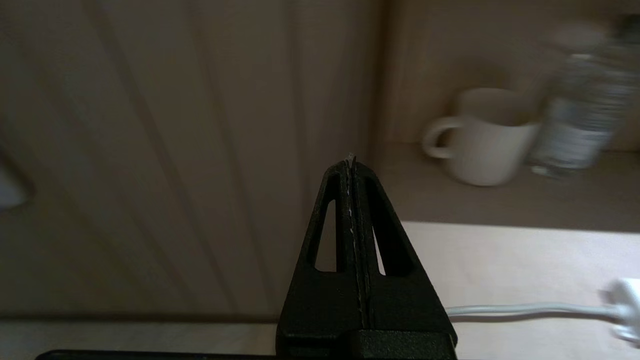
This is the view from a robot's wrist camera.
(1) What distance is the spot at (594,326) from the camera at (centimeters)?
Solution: 29.5 cm
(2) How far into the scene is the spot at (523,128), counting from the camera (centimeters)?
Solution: 35.4 cm
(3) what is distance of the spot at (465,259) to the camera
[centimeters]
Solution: 34.8 cm
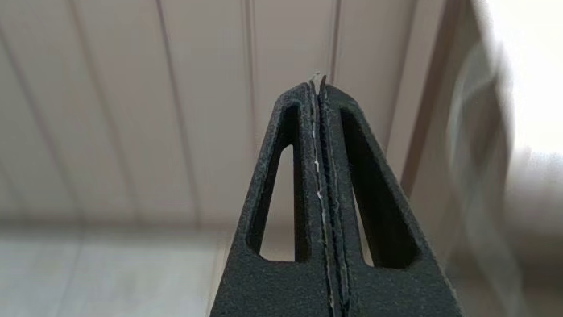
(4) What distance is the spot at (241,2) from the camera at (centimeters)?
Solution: 66.3 cm
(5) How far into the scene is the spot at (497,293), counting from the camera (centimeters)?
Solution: 106.4 cm
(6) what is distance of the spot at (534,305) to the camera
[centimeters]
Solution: 104.8 cm
